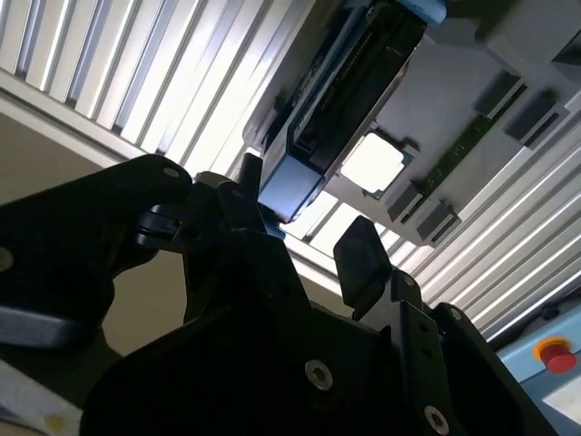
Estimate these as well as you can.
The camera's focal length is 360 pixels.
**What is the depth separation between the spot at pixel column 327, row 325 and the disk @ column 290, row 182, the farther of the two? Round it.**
0.07 m farther.

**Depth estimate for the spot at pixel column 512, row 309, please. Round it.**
That's 0.40 m.

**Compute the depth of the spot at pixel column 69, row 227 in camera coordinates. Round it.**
The camera is 0.07 m from the spot at pixel column 69, row 227.

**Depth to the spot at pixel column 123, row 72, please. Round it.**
Estimated at 0.28 m.

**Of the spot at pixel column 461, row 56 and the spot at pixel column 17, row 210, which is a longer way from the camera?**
Looks like the spot at pixel column 461, row 56.

